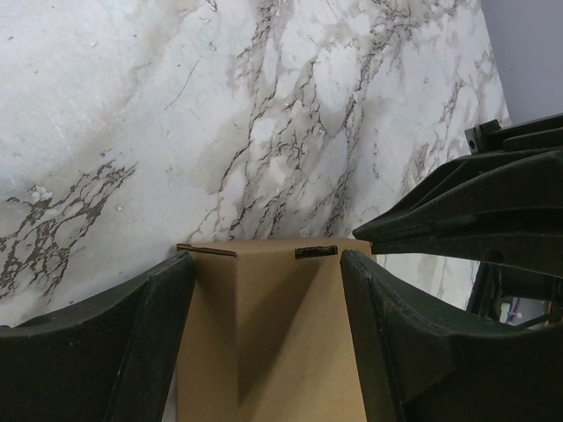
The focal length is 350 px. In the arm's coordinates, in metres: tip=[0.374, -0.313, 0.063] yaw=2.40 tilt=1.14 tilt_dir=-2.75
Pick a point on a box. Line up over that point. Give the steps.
Box: pixel (266, 353)
Where the gripper would land: (268, 258)
Gap right in the picture ~ -0.004 m
Gap up in the picture ~ -0.039 m
Picture right, in the arm's axes = (cos(yaw), sin(yaw)) = (cos(2.40), sin(2.40)) = (-0.737, 0.675)
Picture up, in the arm's axes = (-sin(yaw), cos(yaw)) = (-0.675, -0.737)
Move = gap right * picture right + gap up * picture up = -0.004 * (-0.737, 0.675) + (-0.039) * (-0.675, -0.737) = (0.029, 0.026) m
Goal = tip + move = (0.374, -0.313) + (0.029, 0.026) = (0.403, -0.287) m
Distance to move = sqrt(0.029**2 + 0.026**2) = 0.039 m
Already lined up (within 0.02 m)? 0.039 >= 0.02, so no
